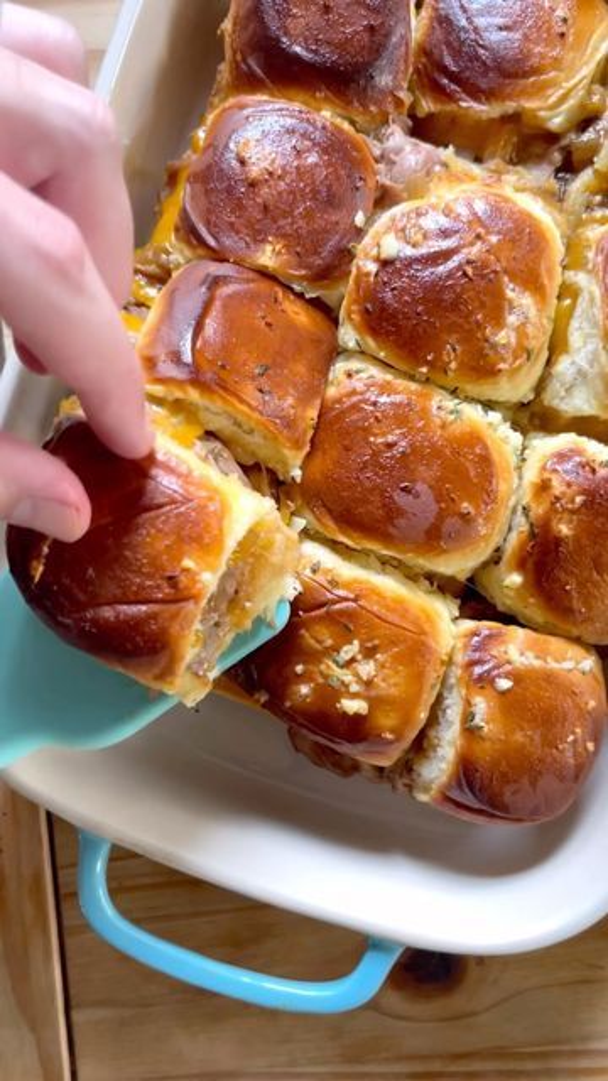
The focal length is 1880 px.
Q: Looking at the golden brown slider bun at pixel <407, 470>, how wide is it? [metres] Digits only.
A: 0.053
Q: The golden brown slider bun at pixel <407, 470> to the baking dish handle at pixel <223, 972>, how far? [metres] Digits only.
A: 0.167
Q: Need to know how long the baking dish handle is before moving on. [metres] Digits only.
A: 0.093
